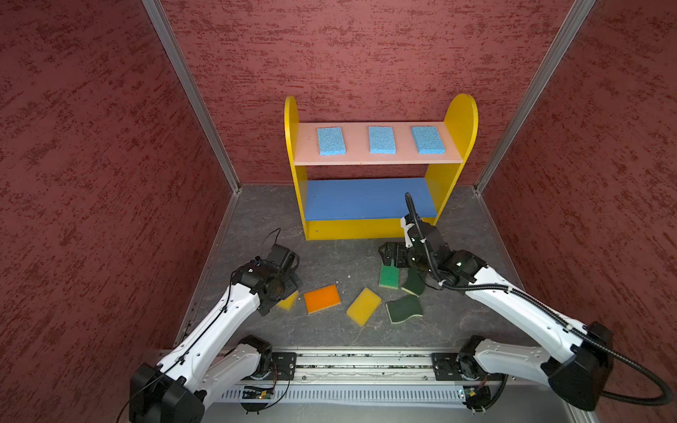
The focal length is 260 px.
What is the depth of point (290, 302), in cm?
86.4
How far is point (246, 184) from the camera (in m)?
1.253
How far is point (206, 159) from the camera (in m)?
1.034
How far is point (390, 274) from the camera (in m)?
0.934
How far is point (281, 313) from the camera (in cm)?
86.0
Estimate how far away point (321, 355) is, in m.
0.791
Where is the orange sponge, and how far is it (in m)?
(317, 300), 0.875 m
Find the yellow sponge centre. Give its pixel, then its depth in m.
(361, 311), 0.855 m
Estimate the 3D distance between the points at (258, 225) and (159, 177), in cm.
41.0
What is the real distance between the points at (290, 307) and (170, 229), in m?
0.463
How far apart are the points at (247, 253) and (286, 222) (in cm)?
20.0
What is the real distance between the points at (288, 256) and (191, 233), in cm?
51.2
